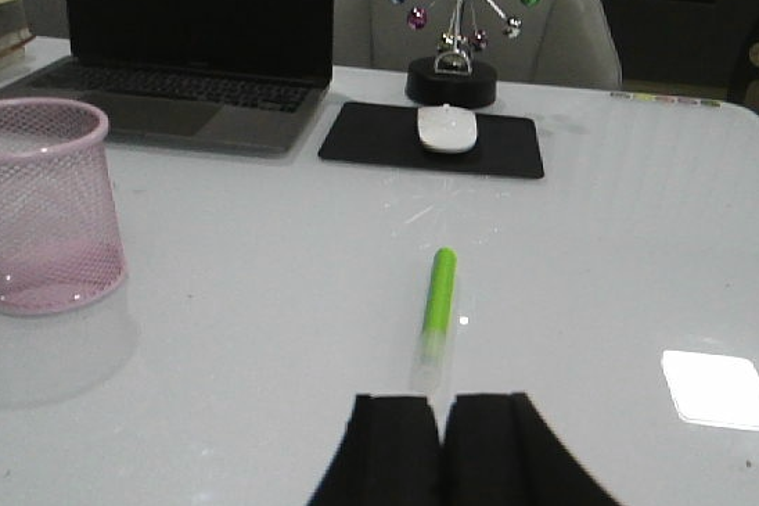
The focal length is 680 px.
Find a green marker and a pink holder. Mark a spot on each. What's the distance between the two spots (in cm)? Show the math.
Green marker: pixel (436, 320), depth ~ 40.5 cm
Pink holder: pixel (57, 254), depth ~ 38.5 cm
Gap across the image ~ 21.6 cm
Depth gap = 40.5 - 38.5 = 2.0 cm
Straight-line distance = sqrt(gap across the image**2 + depth gap**2) = sqrt(21.6**2 + 2.0**2) = 21.7 cm
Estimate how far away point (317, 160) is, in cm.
61.9
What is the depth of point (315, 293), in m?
0.44
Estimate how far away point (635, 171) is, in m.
0.66
